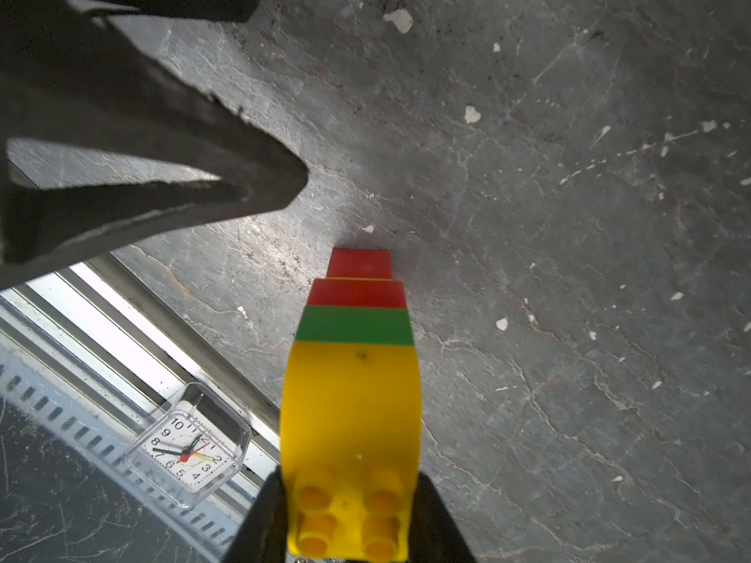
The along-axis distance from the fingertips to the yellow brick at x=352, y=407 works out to 0.5 cm.
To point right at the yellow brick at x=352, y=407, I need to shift 0.1 cm left and 2.2 cm up.
